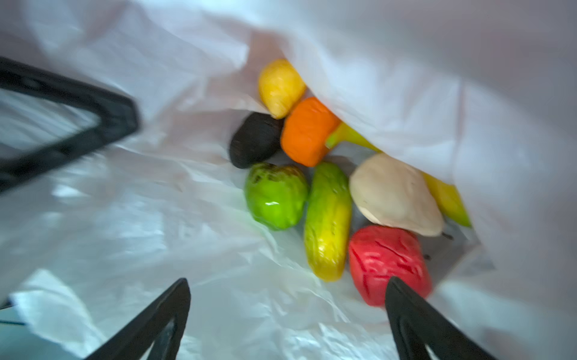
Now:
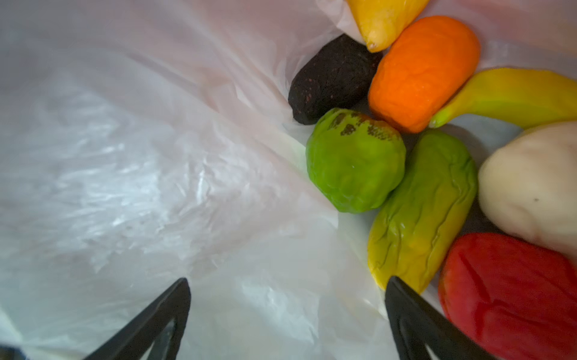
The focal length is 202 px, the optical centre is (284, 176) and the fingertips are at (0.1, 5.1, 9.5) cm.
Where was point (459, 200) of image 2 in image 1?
[340, 200]
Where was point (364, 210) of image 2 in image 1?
[287, 226]
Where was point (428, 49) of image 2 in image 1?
[308, 117]
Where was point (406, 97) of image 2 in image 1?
[299, 146]
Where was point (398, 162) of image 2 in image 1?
[290, 192]
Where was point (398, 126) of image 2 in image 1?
[298, 164]
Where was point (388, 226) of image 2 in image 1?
[308, 230]
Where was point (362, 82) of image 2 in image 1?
[271, 138]
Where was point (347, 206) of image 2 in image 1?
[274, 227]
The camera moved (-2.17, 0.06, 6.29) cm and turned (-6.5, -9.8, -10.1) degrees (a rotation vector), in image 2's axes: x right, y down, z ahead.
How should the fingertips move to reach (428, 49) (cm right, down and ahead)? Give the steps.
Match in image 1: (308, 117)
Lens distortion: small
Without the rotation = (308, 117) rotated by (6.5, 9.8, 10.1) degrees = (359, 97)
Parallax in x = 359 − 428 = -69 px
Pixels from centre = 359 − 284 = 75 px
Depth = (focal length × move right − pixels from centre × move ahead) / parallax = (202 × (-2.17) − 75 × 6.29) / (-69) = (-438.34 − 471.75) / (-69) = -910.09 / (-69) = 13.2 cm
Right of the camera ≈ 9.4 cm
Down from the camera ≈ -7.8 cm
From the fingertips = (right, down, depth) − fingertips = (9.4, -7.8, 13.2) − (0.1, 5.1, 9.5) = (9.3, -12.9, 3.7) cm
Would closing now pinch that exact spot? no
